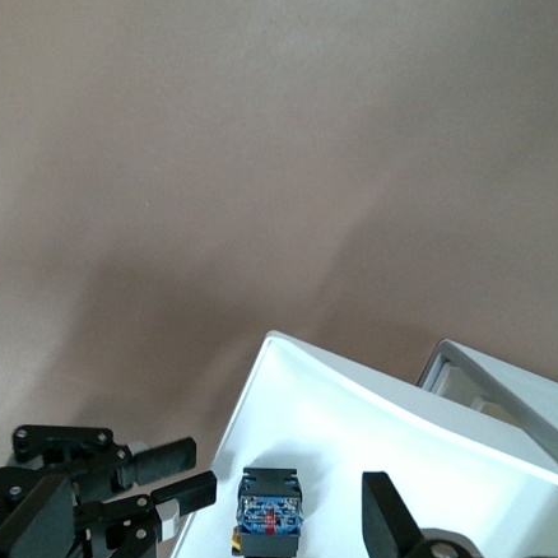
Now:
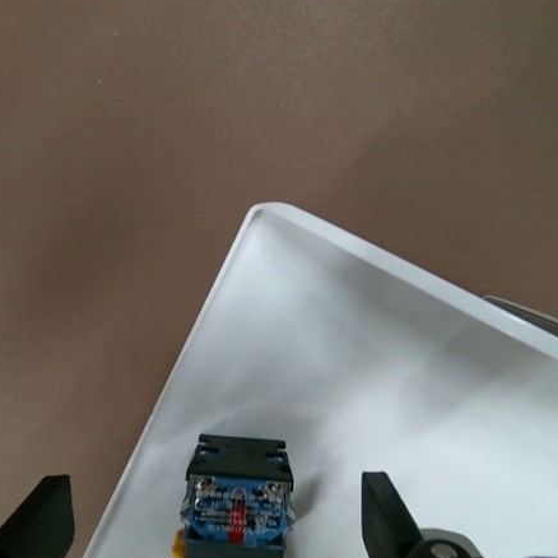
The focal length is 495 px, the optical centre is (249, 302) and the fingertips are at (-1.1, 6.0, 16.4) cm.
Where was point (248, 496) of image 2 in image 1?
[275, 507]
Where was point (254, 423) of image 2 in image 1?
[276, 458]
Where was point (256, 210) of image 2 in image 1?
[270, 340]
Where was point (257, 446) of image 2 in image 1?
[279, 474]
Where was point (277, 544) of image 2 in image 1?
[294, 533]
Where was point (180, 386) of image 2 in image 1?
[229, 441]
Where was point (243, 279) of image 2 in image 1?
[265, 376]
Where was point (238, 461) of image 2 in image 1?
[268, 486]
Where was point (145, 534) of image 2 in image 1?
[213, 530]
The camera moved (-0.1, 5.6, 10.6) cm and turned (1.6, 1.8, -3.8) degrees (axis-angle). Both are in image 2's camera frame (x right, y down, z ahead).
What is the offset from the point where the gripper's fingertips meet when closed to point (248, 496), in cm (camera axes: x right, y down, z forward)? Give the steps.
In image 1: (275, 507)
Lens distortion: small
With the camera's turn undone = (275, 507) rotated by (-1.6, -1.8, 3.8) degrees = (245, 524)
Shift in y = 524 - 496 = 28 px
Pixels from centre = 524 - 302 = 222 px
Depth = (focal length * move down - pixels from centre * move ahead) / shift = (495 * 5.6 - 222 * 10.6) / 28 = (2772 - 2353.2) / 28 = 418.8 / 28 = 15.0 cm
Right of the camera = (x - centre x) * depth / focal length = (248 - 249) * 15.0 / 495 = 0.0 cm
Down from the camera = (y - centre y) * depth / focal length = (496 - 302) * 15.0 / 495 = 5.9 cm
Offset = (right, down, depth) - fingertips = (0.0, 5.9, 15.0) - (-1.1, 6.0, 16.4) = (1.1, -0.1, -1.4) cm
Is that point where the fingertips would close? yes
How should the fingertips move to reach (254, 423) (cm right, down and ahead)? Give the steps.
In image 1: (276, 458)
Lens distortion: small
With the camera's turn undone = (276, 458) rotated by (-1.6, -1.8, 3.8) degrees = (250, 474)
Shift in y = 474 - 423 = 51 px
Pixels from centre = 474 - 302 = 172 px
Depth = (focal length * move down - pixels from centre * move ahead) / shift = (495 * 5.6 - 172 * 10.6) / 51 = (2772 - 1823.2) / 51 = 948.8 / 51 = 18.6 cm
Right of the camera = (x - centre x) * depth / focal length = (254 - 249) * 18.6 / 495 = 0.2 cm
Down from the camera = (y - centre y) * depth / focal length = (423 - 302) * 18.6 / 495 = 4.5 cm
Offset = (right, down, depth) - fingertips = (0.2, 4.5, 18.6) - (-1.1, 6.0, 16.4) = (1.3, -1.5, 2.2) cm
Is that point where the fingertips would close? no
